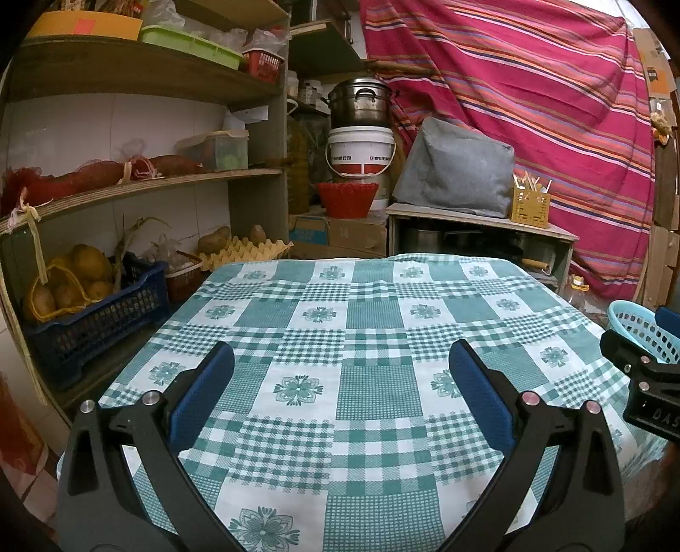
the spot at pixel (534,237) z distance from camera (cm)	84.6
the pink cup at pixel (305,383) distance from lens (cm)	Pink cup not found
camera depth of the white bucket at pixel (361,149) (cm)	99.8
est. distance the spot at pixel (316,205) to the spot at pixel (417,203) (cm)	46.1
